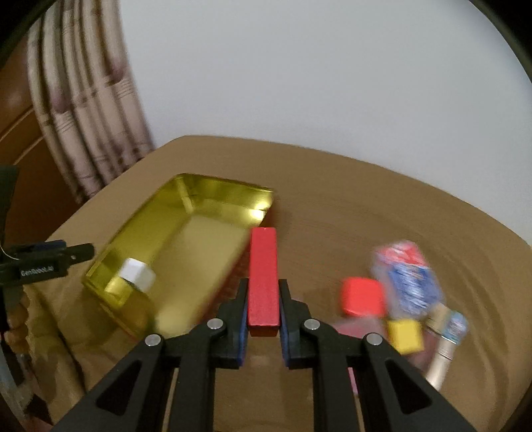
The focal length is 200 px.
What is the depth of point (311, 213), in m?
0.32
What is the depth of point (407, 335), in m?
0.13
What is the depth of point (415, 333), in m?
0.13
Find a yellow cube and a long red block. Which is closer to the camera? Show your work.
Yellow cube: pixel (405, 335), depth ~ 13.3 cm
Long red block: pixel (263, 288), depth ~ 10.3 cm
Depths: 10.3 < 13.3
Answer: long red block
